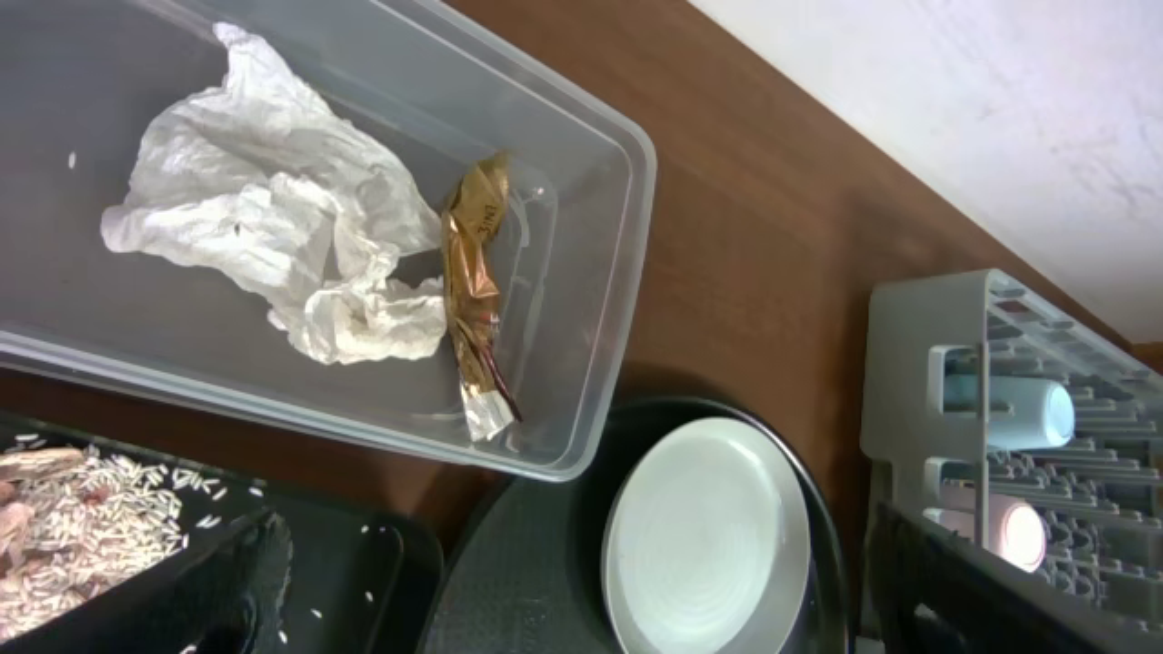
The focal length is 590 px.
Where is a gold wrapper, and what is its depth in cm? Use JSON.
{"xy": [478, 202], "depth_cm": 32.9}
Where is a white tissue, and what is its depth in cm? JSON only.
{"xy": [264, 182], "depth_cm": 26.4}
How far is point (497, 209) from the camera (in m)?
0.329
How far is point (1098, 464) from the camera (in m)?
0.676
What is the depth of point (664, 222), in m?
0.451
